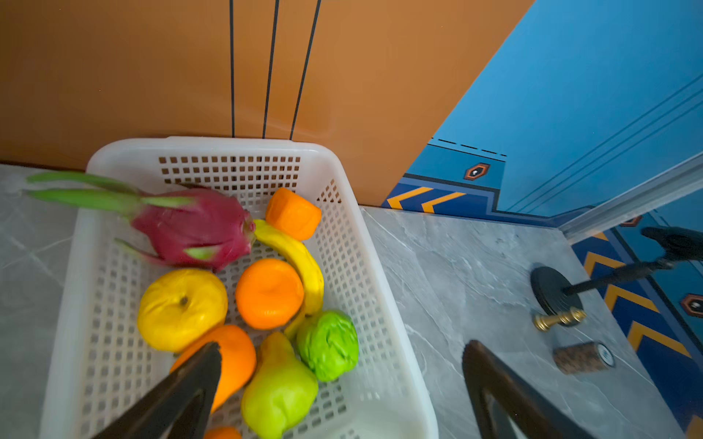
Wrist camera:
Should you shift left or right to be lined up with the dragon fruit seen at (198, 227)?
Left
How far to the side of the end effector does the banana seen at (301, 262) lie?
56 millimetres left
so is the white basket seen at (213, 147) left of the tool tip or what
Yes
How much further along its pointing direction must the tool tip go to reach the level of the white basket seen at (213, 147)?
225 millimetres
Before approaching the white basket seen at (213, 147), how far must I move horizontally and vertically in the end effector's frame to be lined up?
151 millimetres left, 26 millimetres up
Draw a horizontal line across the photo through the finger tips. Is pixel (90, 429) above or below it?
Below
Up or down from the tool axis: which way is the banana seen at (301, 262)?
Down
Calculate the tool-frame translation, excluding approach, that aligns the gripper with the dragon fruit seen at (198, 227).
147 millimetres left, 35 millimetres down
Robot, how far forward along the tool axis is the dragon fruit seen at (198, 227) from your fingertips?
155 millimetres
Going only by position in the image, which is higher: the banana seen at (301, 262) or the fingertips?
The banana seen at (301, 262)
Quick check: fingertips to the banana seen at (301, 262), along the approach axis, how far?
200 millimetres
